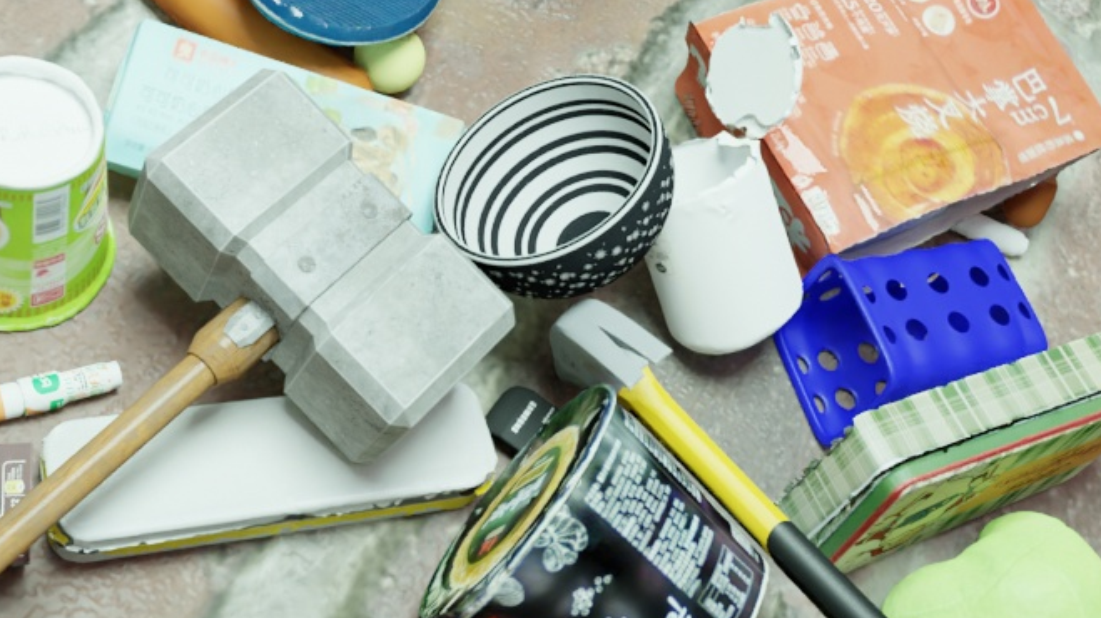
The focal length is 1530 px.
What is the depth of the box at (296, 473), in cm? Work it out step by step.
Opposite edges: (46, 473), (484, 421)
Actual size ≈ 20.6 cm
Size in pixels = sqrt((484 - 46)^2 + (473 - 421)^2) = 441 px
Distance = focal length * actual size / size in pixels = 1530 * 20.6 / 441 = 71.5 cm
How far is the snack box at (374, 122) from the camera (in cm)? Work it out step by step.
Opposite edges: (109, 90), (436, 186)
Actual size ≈ 17.5 cm
Size in pixels = sqrt((436 - 109)^2 + (186 - 90)^2) = 341 px
Distance = focal length * actual size / size in pixels = 1530 * 17.5 / 341 = 78.5 cm
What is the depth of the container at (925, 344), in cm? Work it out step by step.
Opposite edges: (785, 370), (1010, 270)
Actual size ≈ 13.8 cm
Size in pixels = sqrt((1010 - 785)^2 + (370 - 270)^2) = 246 px
Distance = focal length * actual size / size in pixels = 1530 * 13.8 / 246 = 85.8 cm
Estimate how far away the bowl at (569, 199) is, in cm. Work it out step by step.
Opposite edges: (435, 188), (674, 188)
Actual size ≈ 11.9 cm
Size in pixels = 674 - 435 = 239 px
Distance = focal length * actual size / size in pixels = 1530 * 11.9 / 239 = 76.2 cm
